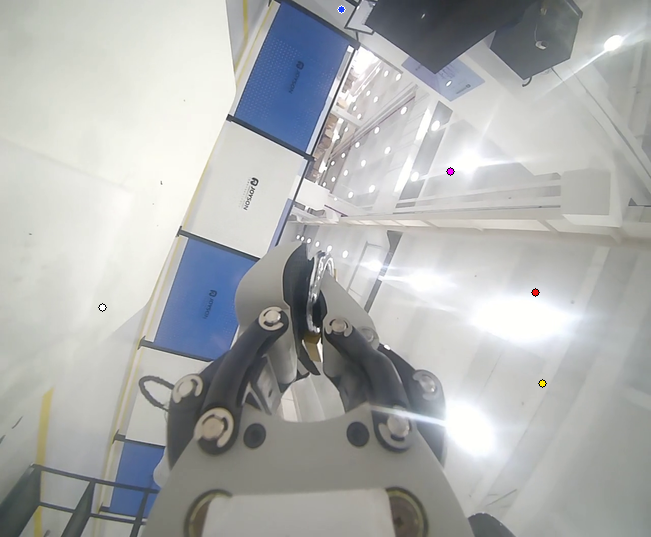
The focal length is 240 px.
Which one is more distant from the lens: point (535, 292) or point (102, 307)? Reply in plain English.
Between point (535, 292) and point (102, 307), the greater distance from the camera belongs to point (535, 292).
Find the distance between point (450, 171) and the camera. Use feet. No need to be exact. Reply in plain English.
Looking through the camera, point (450, 171) is about 16 feet away.
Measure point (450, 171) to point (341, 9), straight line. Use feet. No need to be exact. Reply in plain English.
The distance of point (450, 171) from point (341, 9) is about 11 feet.
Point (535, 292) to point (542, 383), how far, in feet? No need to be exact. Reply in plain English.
The 3D distance between point (535, 292) and point (542, 383) comes to 4 feet.
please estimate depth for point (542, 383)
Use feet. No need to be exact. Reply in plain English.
In this image, the depth of point (542, 383) is roughly 10 feet.
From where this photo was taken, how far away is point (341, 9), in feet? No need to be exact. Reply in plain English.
The depth of point (341, 9) is 8 feet.
